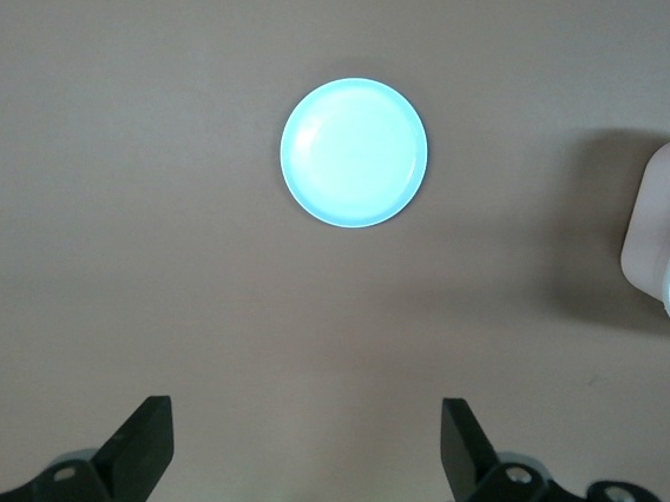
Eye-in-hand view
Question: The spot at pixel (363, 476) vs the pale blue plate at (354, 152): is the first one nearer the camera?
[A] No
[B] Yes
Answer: [A] No

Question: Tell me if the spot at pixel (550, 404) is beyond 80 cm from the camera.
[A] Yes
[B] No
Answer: [B] No

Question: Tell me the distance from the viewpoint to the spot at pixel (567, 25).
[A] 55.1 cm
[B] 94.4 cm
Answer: [A] 55.1 cm

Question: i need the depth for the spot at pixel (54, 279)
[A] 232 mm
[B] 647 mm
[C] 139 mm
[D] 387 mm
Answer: [B] 647 mm

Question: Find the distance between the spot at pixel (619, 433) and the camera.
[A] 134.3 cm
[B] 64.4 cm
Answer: [B] 64.4 cm

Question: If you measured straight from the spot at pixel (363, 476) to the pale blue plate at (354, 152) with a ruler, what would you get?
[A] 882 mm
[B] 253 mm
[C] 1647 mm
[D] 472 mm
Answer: [D] 472 mm

